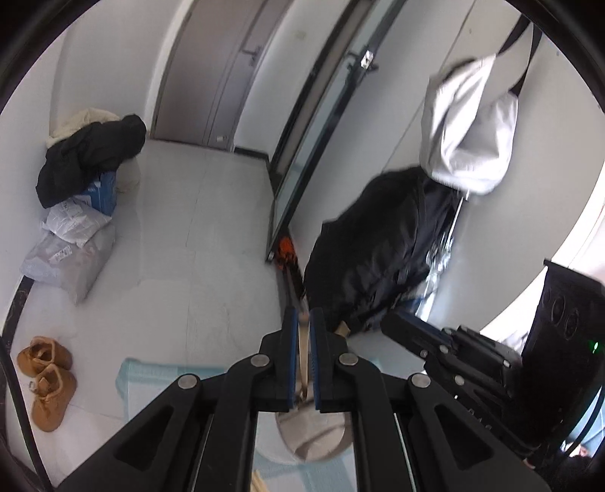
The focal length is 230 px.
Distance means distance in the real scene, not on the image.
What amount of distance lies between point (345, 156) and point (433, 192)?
1.811 ft

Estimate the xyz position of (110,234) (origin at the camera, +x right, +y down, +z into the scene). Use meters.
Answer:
(-0.828, -0.104, 0.757)

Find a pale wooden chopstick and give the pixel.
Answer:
[302,364]

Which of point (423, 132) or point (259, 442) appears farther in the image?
point (423, 132)

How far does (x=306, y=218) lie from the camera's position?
1.111 meters

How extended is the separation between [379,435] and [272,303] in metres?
0.958

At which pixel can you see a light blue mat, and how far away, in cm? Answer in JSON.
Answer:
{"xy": [151, 383], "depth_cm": 23.9}

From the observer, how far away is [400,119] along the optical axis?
0.595 m

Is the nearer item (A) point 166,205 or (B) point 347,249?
(B) point 347,249

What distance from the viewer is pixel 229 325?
0.821m

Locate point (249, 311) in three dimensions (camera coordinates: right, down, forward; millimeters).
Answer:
(-211, 213, 906)

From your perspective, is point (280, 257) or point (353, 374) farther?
point (280, 257)

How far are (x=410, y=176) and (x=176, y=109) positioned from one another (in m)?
2.207

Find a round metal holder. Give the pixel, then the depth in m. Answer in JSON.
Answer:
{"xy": [313, 438], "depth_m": 0.186}

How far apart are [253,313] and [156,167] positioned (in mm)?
1347

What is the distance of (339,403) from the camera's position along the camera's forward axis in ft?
0.207

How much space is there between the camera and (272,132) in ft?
6.703

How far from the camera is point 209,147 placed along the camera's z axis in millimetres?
2003

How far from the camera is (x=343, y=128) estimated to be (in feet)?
2.897

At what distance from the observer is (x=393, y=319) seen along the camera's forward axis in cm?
14.8

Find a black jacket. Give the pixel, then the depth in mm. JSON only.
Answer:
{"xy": [370, 249], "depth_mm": 430}
